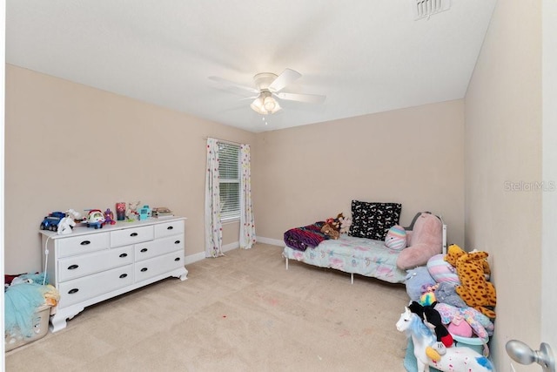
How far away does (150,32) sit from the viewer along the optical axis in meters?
1.75

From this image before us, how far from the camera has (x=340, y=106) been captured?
338 cm

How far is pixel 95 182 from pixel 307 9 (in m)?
2.85

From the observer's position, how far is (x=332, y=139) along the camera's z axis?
13.5 feet

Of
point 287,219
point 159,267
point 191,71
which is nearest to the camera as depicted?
point 191,71

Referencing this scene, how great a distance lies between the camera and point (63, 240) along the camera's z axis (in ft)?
6.96

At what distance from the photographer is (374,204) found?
11.9 ft

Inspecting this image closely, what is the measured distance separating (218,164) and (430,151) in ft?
11.0

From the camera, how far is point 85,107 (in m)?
2.67

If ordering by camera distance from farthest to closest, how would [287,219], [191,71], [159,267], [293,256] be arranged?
[287,219], [293,256], [159,267], [191,71]

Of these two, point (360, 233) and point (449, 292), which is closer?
point (449, 292)

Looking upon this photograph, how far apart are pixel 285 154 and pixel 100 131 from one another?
9.63ft

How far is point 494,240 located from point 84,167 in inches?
150

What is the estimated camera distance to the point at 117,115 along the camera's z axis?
2.93m

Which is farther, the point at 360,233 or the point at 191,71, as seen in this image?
the point at 360,233

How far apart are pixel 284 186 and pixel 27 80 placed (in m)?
3.68

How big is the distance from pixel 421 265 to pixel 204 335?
229 cm

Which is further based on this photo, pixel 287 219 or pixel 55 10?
pixel 287 219

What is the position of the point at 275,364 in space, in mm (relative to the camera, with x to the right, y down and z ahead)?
(-22, 1273, 1685)

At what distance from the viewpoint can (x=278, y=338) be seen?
195cm

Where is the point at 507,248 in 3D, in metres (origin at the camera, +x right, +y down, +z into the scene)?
(1.20, 0.33, 1.23)

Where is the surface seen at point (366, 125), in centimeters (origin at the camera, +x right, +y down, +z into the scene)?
(141, -97, 377)

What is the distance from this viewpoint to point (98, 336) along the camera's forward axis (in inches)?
77.4
